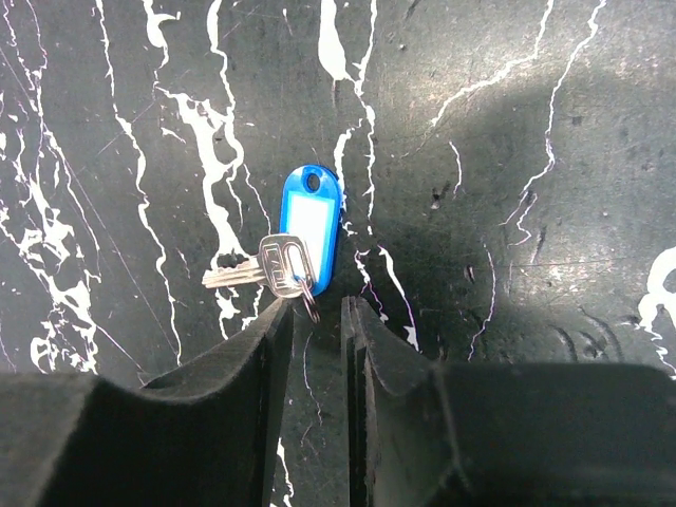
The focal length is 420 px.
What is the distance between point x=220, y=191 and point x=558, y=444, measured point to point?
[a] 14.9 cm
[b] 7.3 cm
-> a
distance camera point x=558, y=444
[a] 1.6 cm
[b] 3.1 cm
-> b
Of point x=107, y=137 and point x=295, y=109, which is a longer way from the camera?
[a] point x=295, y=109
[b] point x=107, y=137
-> b
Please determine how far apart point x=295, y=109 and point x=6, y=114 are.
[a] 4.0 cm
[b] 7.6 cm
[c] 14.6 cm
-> c
